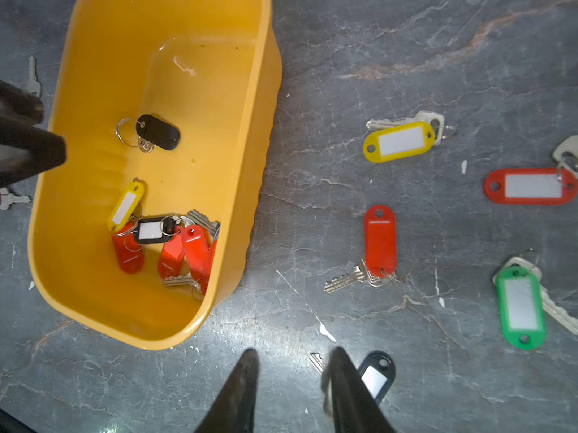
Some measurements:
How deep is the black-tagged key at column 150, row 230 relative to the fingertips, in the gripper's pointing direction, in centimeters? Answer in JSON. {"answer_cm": 13.0}
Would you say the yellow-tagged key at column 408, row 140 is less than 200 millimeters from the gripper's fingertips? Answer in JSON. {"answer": true}
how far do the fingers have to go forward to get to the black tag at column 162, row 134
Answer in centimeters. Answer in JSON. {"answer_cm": 17.3}
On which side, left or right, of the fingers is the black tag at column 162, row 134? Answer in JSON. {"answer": "left"}
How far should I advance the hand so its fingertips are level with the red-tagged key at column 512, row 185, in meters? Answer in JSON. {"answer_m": 0.090}
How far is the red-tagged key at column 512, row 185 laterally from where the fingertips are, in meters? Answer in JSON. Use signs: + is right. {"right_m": 0.143}
